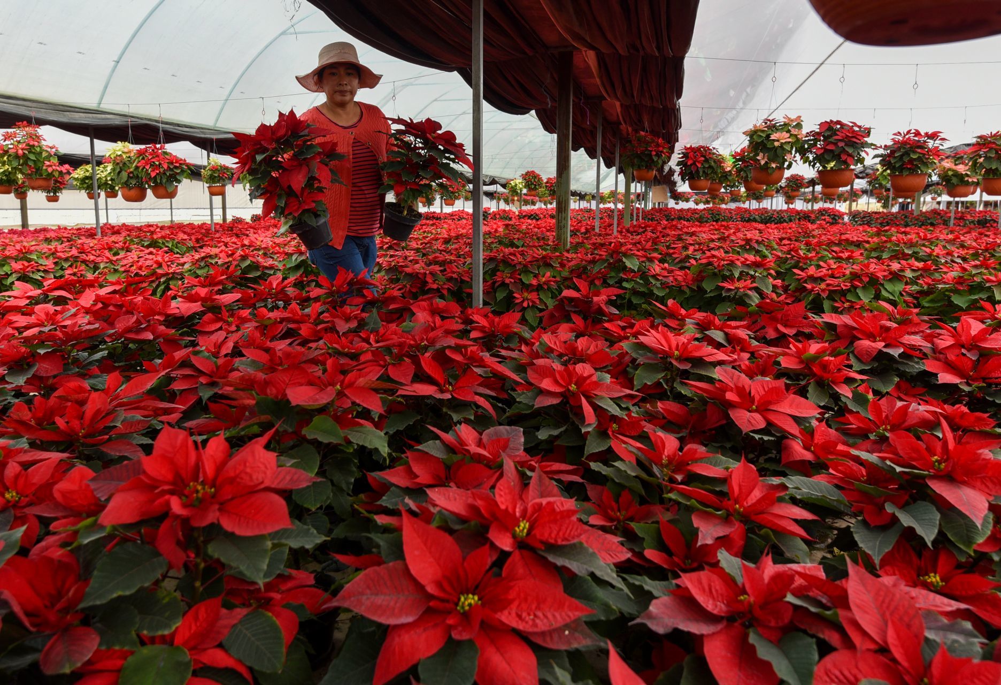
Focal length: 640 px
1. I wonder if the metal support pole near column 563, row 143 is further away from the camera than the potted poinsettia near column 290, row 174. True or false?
true
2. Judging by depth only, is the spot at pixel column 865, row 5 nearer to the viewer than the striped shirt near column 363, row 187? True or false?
true
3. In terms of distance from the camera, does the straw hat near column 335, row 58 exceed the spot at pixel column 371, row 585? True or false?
true
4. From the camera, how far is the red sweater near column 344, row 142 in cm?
263 centimeters
